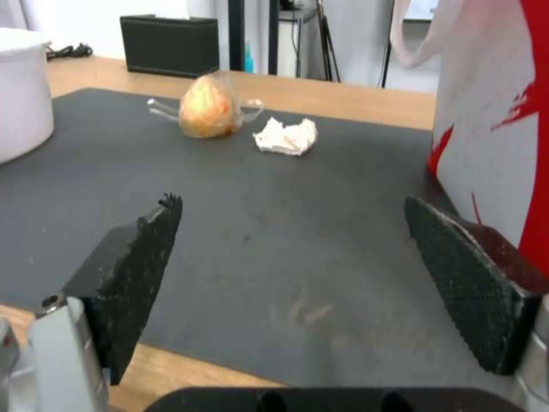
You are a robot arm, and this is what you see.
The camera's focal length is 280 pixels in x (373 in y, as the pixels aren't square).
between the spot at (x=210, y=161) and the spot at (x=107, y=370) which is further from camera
The spot at (x=210, y=161).

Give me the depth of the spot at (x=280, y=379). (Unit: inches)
6.6 in.

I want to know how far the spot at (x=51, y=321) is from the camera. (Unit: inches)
2.5 in.

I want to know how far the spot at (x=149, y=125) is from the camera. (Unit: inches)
17.4 in.

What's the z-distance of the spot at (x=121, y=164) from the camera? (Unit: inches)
13.7 in.

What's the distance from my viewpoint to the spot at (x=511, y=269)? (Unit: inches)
3.1 in.

